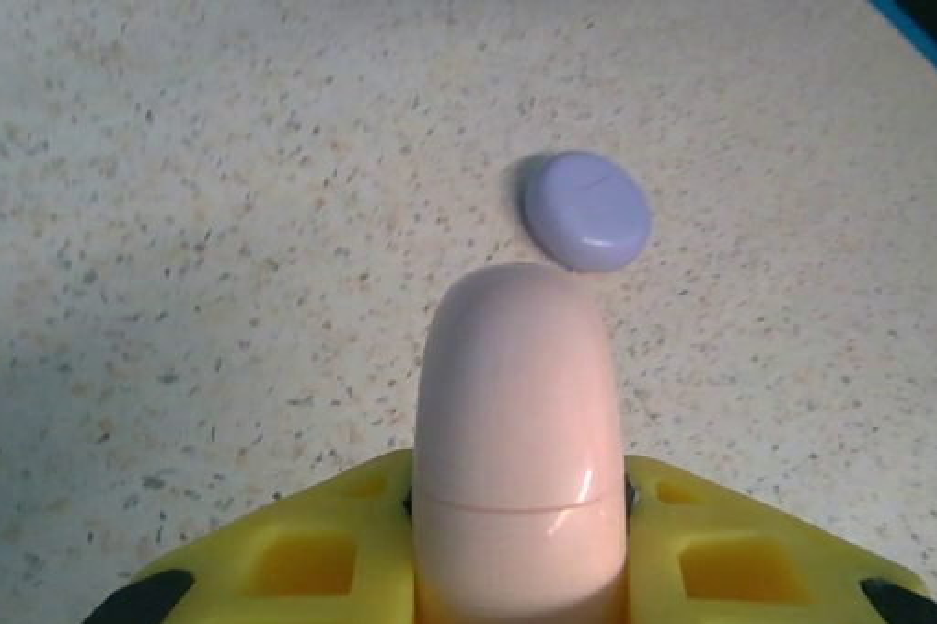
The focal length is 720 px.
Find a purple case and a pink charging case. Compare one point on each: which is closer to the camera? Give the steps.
Purple case: at (586, 210), depth ≈ 25.6 cm
Pink charging case: at (518, 383), depth ≈ 6.3 cm
Compare the depths: 6.3 < 25.6
Closer: pink charging case
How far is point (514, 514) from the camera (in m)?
0.059
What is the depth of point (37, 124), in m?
0.207
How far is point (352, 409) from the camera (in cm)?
20.0
